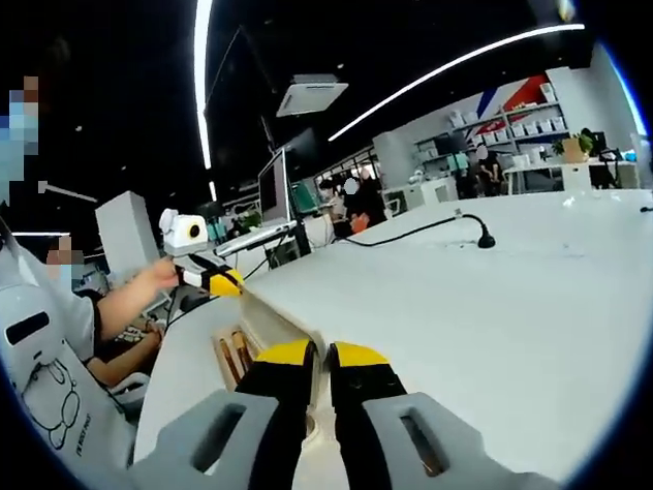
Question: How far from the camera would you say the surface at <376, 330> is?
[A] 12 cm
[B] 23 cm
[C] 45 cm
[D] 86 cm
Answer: B

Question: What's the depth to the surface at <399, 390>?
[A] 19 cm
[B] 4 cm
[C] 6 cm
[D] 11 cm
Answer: C

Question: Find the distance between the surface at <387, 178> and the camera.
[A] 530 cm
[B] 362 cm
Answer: A

